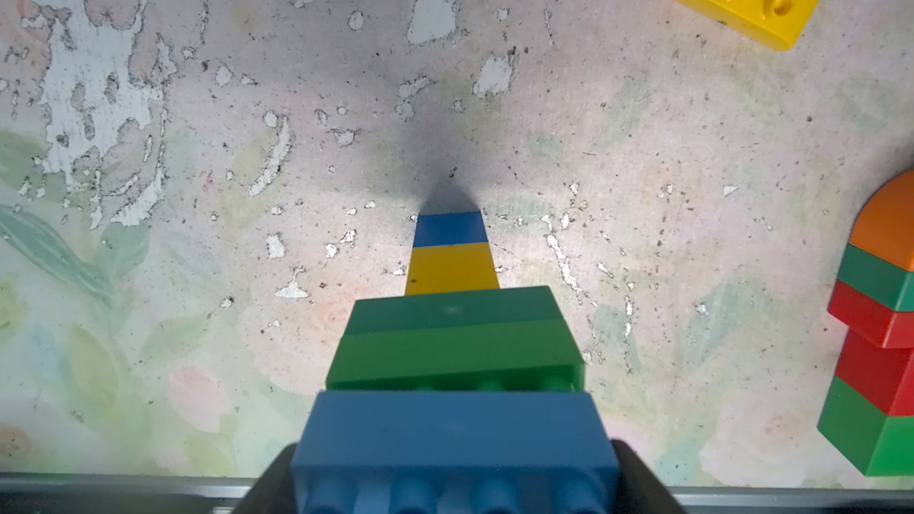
> how far forward must the claw go to be level with the green lego brick located at <885, 444>
I need it in metres.
0.083 m
> Say how far the tool tip is from the blue studded lego brick located at <457, 227>. I need it in metres.
0.107 m
> What left-right shift would put the TCP in line with the green lego brick located at <885, 444>? I need it in metres.
right by 0.224 m
